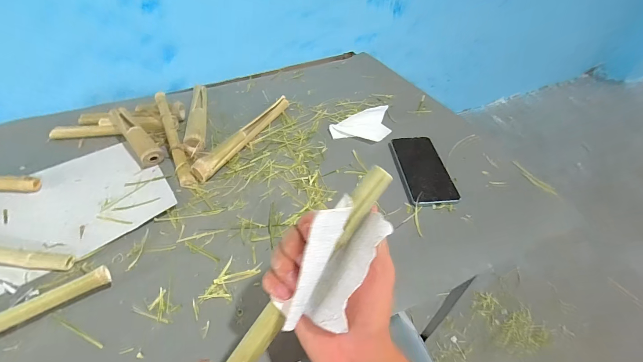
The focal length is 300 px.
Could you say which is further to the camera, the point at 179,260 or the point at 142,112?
the point at 142,112

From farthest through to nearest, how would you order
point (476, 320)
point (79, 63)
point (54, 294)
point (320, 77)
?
point (476, 320) > point (79, 63) > point (320, 77) > point (54, 294)

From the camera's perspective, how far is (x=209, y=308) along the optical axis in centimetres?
35.5

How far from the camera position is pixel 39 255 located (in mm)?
391

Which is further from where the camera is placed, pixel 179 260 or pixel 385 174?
pixel 179 260

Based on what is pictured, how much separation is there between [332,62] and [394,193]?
471 mm

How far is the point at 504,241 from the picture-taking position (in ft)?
4.92

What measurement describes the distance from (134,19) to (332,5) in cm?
75.2

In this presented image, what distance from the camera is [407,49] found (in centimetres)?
148.2

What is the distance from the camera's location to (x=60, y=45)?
0.96 m

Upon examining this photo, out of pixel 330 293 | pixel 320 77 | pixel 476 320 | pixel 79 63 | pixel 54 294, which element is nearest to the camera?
pixel 330 293

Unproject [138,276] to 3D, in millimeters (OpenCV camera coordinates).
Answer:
(-234, 122, 388)

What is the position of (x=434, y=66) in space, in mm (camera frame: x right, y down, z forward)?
(733, -742, 1969)

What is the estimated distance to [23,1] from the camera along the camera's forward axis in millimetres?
863

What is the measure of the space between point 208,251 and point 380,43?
1.33 m

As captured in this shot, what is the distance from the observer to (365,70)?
753 mm

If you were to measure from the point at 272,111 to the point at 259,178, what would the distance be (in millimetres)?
173

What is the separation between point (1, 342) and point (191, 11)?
3.547 feet

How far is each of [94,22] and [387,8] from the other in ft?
3.67

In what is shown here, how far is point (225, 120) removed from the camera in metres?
0.64

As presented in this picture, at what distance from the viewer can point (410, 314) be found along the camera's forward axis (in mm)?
1198

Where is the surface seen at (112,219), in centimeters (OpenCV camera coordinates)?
(-31.0, 5.6, 45.0)

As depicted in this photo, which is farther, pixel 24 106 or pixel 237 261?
pixel 24 106
